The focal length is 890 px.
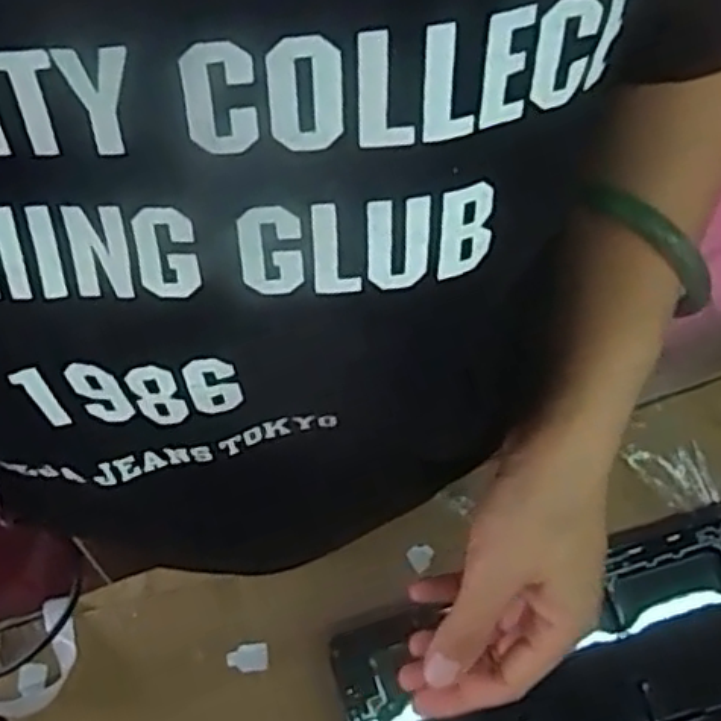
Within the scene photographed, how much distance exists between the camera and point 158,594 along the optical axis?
619 mm

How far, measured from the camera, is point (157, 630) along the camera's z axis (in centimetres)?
61.3

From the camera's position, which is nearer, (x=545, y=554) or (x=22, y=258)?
(x=22, y=258)

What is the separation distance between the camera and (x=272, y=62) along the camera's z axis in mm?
198

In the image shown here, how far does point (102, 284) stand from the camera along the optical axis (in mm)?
234

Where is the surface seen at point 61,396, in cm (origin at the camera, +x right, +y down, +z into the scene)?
(-9.2, 1.1, 26.8)

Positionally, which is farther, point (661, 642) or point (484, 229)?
point (661, 642)

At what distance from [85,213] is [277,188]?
50 mm

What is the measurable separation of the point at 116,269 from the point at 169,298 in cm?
1.5

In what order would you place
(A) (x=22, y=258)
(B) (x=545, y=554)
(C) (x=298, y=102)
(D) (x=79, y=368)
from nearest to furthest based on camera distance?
(C) (x=298, y=102), (A) (x=22, y=258), (D) (x=79, y=368), (B) (x=545, y=554)

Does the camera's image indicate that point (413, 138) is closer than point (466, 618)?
Yes

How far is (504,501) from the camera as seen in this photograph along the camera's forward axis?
37.6 centimetres

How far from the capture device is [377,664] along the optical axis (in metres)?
0.56

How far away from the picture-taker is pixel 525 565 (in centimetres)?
37.5

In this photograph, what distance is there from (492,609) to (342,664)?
0.703ft

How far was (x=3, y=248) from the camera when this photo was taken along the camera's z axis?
22.9 centimetres

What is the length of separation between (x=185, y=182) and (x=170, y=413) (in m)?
0.09

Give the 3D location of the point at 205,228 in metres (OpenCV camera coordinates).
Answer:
(-0.039, -0.032, 0.221)

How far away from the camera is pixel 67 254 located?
0.756ft

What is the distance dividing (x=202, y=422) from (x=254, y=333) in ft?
0.18

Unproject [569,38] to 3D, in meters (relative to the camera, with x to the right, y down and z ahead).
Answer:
(0.047, -0.073, 0.209)

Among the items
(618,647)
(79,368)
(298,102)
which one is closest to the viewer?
(298,102)

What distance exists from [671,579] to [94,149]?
504 mm
